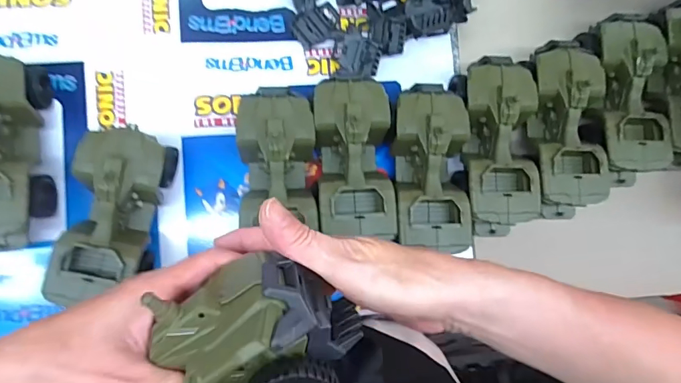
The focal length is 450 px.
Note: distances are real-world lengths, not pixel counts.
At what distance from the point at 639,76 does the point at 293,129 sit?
0.384 meters

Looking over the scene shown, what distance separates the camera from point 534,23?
1.993 ft

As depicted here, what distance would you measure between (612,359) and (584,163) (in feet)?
0.997

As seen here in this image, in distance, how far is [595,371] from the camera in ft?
0.887

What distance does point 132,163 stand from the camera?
0.434 meters

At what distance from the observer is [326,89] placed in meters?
0.465

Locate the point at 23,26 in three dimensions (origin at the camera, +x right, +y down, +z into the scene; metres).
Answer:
(-0.346, -0.180, 0.491)

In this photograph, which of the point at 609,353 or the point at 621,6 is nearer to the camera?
the point at 609,353

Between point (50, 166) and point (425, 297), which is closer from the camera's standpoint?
point (425, 297)

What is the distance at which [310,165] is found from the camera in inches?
20.52

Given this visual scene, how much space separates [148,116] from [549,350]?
447 mm

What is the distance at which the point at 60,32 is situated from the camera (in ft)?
1.624

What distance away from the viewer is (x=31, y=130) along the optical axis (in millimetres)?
467

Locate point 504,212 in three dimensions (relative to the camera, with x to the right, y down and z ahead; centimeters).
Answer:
(17.3, 2.2, 47.5)

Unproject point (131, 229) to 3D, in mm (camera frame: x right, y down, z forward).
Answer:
(-216, 39, 465)

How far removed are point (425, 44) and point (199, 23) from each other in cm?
31.1

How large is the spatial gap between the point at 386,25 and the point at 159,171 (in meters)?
0.296

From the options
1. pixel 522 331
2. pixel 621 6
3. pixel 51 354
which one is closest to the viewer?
pixel 51 354

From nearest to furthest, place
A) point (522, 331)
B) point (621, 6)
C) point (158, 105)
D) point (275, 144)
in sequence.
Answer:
point (522, 331) < point (275, 144) < point (158, 105) < point (621, 6)

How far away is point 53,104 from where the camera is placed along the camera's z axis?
48.7cm

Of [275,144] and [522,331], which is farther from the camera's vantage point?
[275,144]

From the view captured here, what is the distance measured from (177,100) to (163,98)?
0.052 ft

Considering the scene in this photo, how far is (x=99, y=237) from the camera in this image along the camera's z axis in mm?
429
